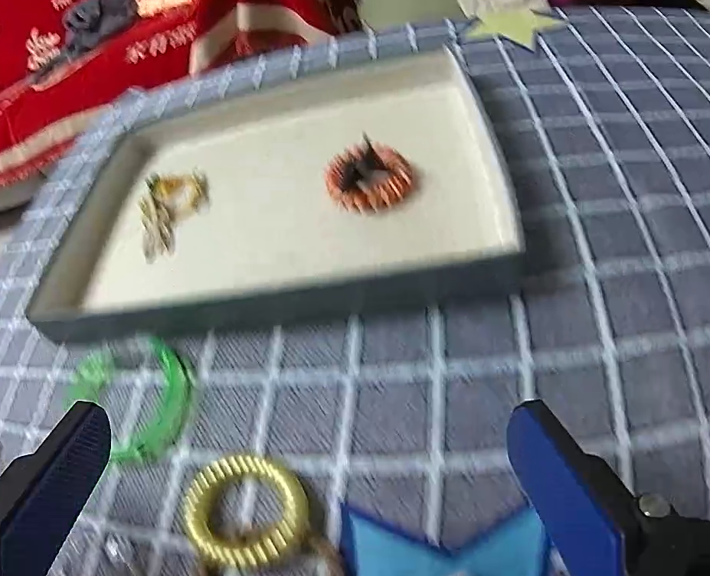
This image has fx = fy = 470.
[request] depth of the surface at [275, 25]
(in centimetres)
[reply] 84.7 centimetres
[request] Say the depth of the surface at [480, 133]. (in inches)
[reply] 10.7 inches
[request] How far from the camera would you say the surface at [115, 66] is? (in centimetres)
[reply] 98.7 centimetres
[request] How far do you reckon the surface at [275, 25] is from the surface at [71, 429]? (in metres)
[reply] 0.955 metres
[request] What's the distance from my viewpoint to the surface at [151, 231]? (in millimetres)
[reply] 311 millimetres
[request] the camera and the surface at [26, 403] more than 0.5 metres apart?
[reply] No
